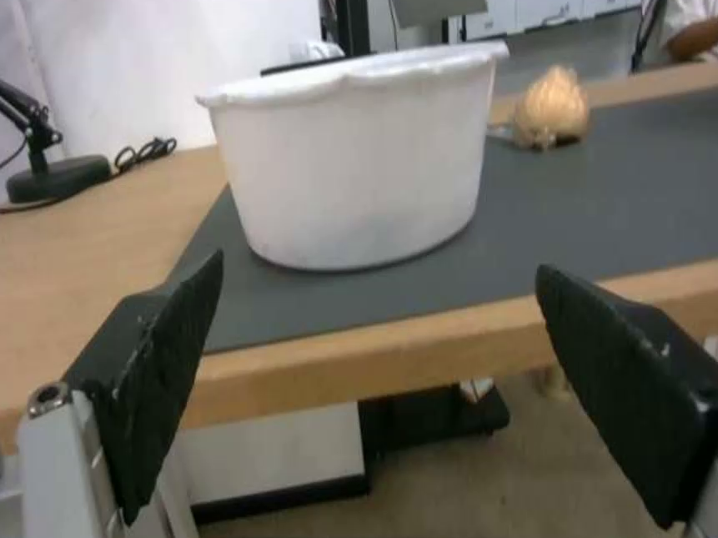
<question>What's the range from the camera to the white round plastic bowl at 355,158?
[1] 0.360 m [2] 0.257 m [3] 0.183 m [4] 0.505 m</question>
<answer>2</answer>
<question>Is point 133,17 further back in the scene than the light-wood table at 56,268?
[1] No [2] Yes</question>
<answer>2</answer>
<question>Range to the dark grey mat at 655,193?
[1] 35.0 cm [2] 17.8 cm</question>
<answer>1</answer>
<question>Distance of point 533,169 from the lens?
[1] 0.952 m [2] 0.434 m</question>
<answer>2</answer>
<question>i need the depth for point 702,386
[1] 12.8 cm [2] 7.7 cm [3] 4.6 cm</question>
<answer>2</answer>
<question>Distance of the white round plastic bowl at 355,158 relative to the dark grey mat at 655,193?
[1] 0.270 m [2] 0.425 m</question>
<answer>1</answer>
